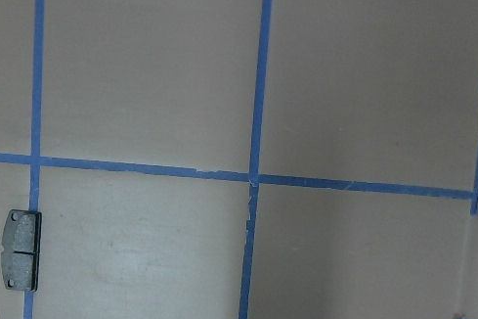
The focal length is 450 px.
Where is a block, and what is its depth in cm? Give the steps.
Location: (22, 250)
Edges: (18, 290), (22, 211)
Apparent size = √((22 − 18)² + (290 − 211)²) = 79 px
Actual size ≈ 8.8 cm
Distance from the camera = focal length × actual size / apparent size = 450 × 8.8 / 79 = 50.1 cm
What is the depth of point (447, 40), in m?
0.48
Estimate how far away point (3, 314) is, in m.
0.51
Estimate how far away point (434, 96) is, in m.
0.48
